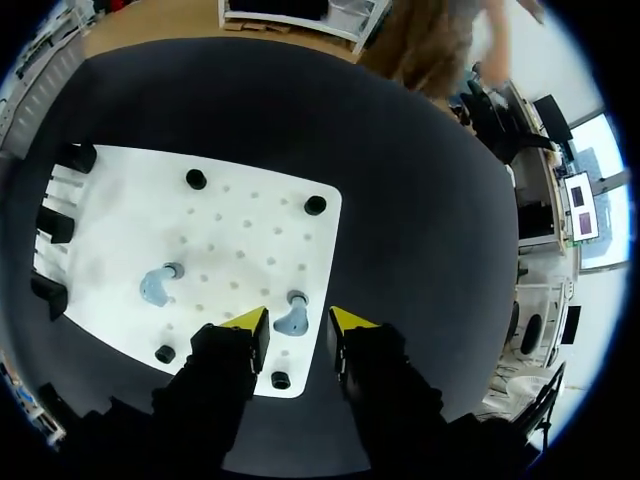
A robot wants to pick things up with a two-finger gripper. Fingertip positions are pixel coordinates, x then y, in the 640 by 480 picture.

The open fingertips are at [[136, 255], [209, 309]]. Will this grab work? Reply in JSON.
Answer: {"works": true}

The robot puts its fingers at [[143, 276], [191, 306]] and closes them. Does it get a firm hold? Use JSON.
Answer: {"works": true}

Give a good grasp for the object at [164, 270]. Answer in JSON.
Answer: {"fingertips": [[167, 253], [167, 308]]}

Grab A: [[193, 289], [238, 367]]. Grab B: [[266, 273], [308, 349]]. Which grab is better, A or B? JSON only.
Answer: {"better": "B", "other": "misses"}

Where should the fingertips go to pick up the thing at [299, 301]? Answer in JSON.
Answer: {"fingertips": [[276, 287], [306, 334]]}

